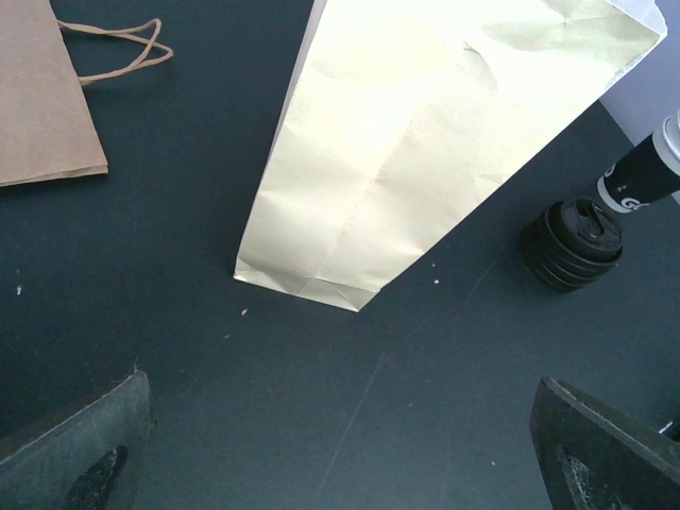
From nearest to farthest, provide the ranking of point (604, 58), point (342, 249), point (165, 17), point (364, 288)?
1. point (604, 58)
2. point (342, 249)
3. point (364, 288)
4. point (165, 17)

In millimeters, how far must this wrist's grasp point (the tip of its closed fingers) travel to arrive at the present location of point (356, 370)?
245

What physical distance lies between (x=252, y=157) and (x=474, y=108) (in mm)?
258

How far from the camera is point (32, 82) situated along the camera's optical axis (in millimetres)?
330

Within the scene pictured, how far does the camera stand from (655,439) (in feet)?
0.21

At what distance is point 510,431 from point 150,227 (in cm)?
34.5

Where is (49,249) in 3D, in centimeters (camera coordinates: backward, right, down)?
(-29.3, -20.7, -0.7)

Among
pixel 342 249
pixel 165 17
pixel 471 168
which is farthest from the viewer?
pixel 165 17

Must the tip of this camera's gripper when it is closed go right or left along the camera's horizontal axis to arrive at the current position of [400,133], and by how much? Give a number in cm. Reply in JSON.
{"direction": "right", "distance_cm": 2.7}

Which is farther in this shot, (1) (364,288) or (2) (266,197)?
(1) (364,288)

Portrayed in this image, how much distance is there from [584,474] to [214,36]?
1.622 feet

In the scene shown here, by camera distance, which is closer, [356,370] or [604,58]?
[604,58]

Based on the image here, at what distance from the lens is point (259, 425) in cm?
29.1

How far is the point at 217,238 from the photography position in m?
0.34

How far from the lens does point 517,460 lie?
0.35 m

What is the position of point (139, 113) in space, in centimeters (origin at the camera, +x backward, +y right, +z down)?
(-36.9, -18.0, -13.0)

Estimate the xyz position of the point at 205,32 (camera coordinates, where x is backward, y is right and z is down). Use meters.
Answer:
(-0.443, -0.145, -0.242)

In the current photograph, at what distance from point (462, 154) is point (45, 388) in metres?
0.28

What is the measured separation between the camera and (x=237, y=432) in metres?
0.28

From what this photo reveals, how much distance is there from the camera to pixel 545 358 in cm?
40.8

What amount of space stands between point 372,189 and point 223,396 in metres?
0.18

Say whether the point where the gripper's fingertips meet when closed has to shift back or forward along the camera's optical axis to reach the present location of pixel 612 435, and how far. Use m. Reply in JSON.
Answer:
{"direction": "back", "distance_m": 0.029}

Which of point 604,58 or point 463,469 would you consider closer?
point 604,58

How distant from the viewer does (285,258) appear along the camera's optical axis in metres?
0.29

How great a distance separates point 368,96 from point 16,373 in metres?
0.27

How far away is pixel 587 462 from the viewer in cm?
7.5

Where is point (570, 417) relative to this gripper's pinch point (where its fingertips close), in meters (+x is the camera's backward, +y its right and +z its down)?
(0.016, 0.043, -0.003)
